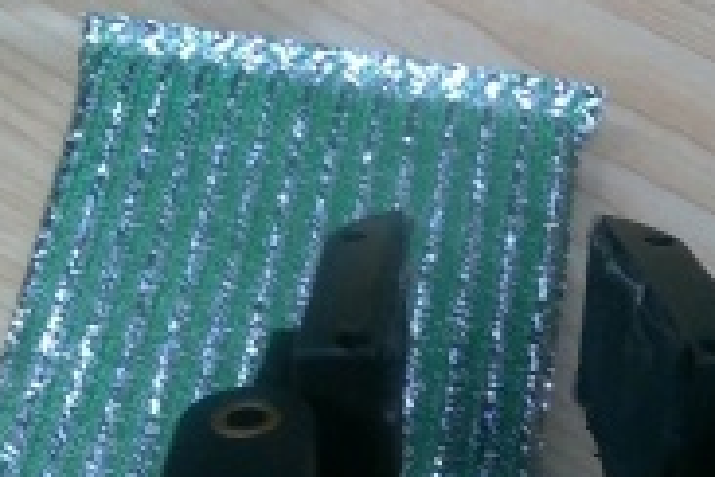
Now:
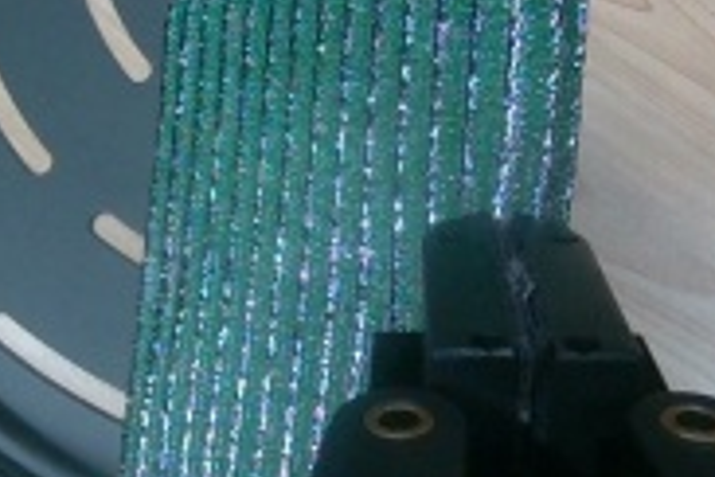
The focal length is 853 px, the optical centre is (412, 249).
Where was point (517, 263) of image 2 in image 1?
on the gripper
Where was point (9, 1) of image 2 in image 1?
out of view
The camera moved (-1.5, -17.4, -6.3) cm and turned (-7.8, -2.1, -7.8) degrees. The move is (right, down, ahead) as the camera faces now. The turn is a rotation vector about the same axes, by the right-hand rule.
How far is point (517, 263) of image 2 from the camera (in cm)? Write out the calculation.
Same point in image 1: it moves with the camera, so can't triangulate
Estimated depth ≈ 10.0 cm
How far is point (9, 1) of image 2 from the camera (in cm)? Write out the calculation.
Same point in image 1: out of view, so can't triangulate
Estimated depth ≈ 26.0 cm
